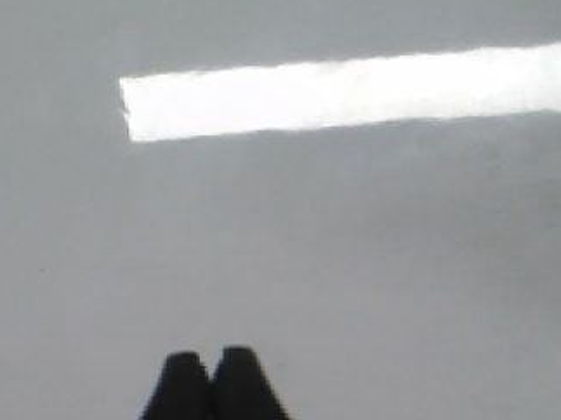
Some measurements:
Tell me the distance between the camera and the spot at (61, 73). Report lengths in centimeters. Digits only. 33.0
Distance of the spot at (516, 16) from camera < 21 centimeters? True or false? False
Are the camera and the spot at (157, 134) separated by more than 70 centimeters? True or false? False
How far from the camera would you say the spot at (256, 94) is in centimeters? Digits only. 32.4
Depth of the spot at (32, 23) from the viewer in centimeters? Digits only. 33.9
Depth of the spot at (87, 91) from the viewer in centimeters? Digits only. 32.7
